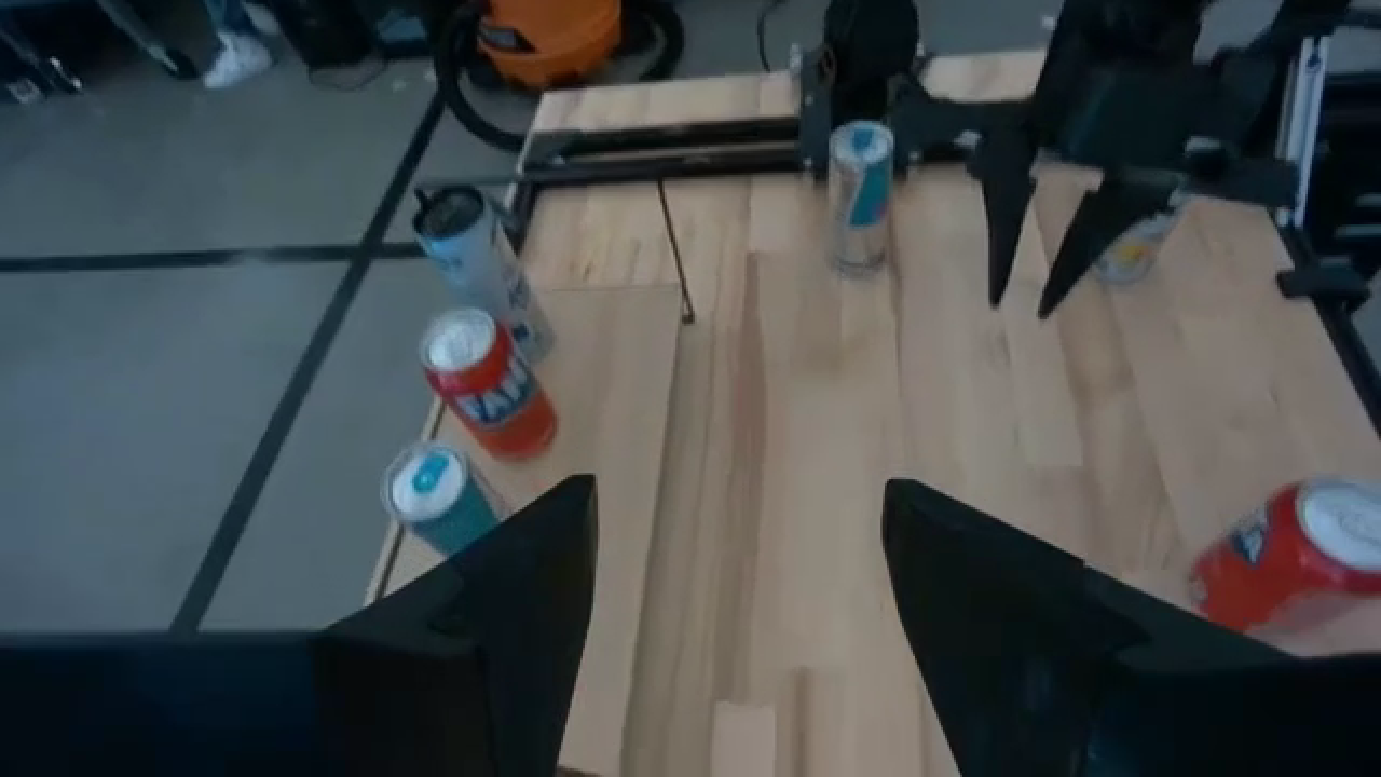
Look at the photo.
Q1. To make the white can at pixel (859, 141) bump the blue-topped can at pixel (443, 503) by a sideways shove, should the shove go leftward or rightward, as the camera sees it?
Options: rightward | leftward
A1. leftward

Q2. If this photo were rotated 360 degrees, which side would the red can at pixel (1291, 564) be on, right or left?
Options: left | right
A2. right

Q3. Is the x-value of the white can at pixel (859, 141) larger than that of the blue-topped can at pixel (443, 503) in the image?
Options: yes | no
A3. yes

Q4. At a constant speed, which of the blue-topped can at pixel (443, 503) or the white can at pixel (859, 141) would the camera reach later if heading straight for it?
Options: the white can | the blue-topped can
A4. the white can

